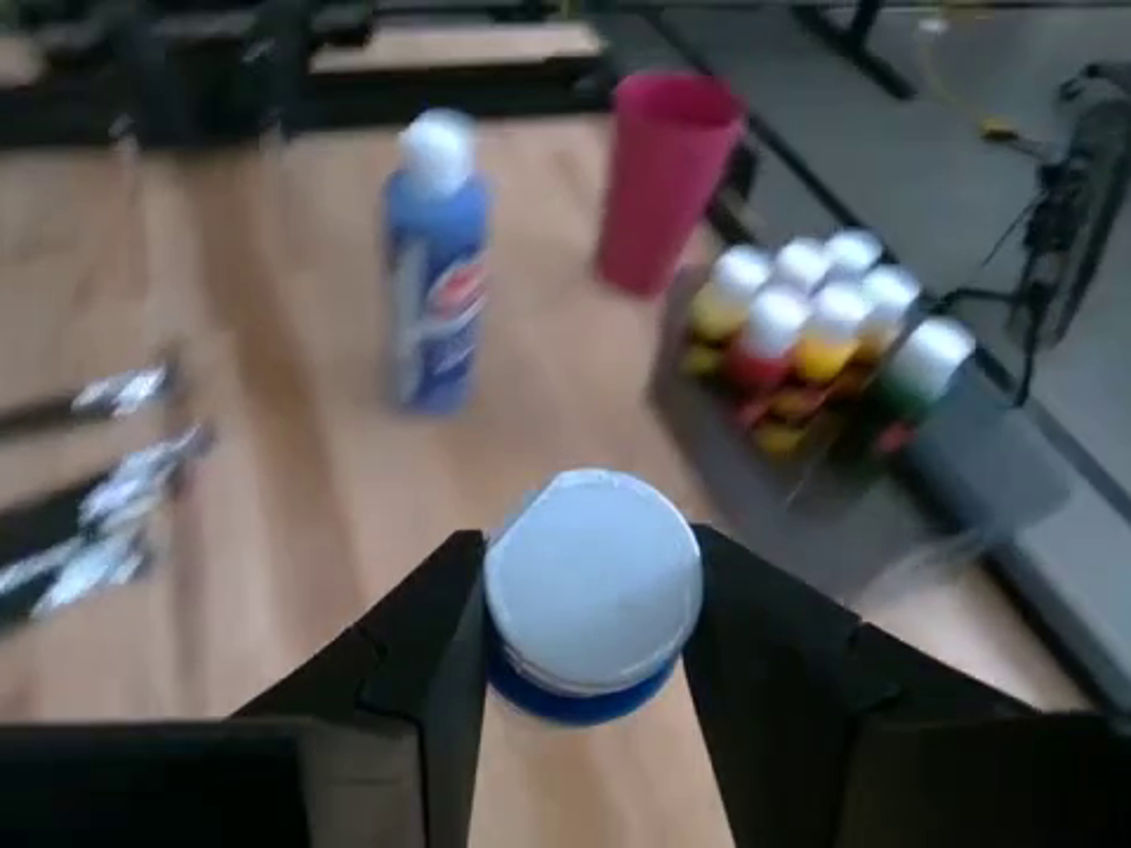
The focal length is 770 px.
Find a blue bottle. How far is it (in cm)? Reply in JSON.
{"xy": [434, 189], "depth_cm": 33.8}
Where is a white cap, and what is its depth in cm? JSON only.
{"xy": [439, 133], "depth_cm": 33.2}
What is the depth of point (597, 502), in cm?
9.4
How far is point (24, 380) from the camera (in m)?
0.425
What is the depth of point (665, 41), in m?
2.949
